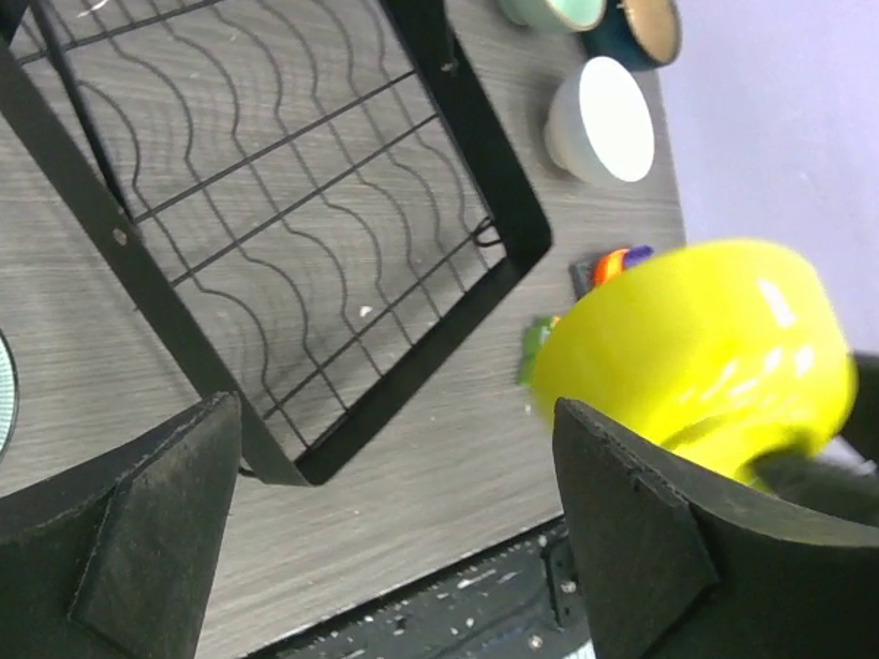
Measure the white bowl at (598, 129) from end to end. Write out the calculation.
Physical size ≈ 10.8 cm
Edge pixels: (585, 64), (608, 185)
Size in the image = √((608 - 585)² + (185 - 64)²) = 123 px
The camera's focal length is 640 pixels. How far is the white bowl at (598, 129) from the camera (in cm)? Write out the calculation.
Distance = focal length · physical size / size in the image = 640 · 10.8 / 123 = 56.2 cm
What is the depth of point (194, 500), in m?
0.114
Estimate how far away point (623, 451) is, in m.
0.101
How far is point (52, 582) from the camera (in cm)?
6.8
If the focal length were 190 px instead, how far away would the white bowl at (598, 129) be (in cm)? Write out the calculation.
Distance = focal length · physical size / size in the image = 190 · 10.8 / 123 = 16.7 cm
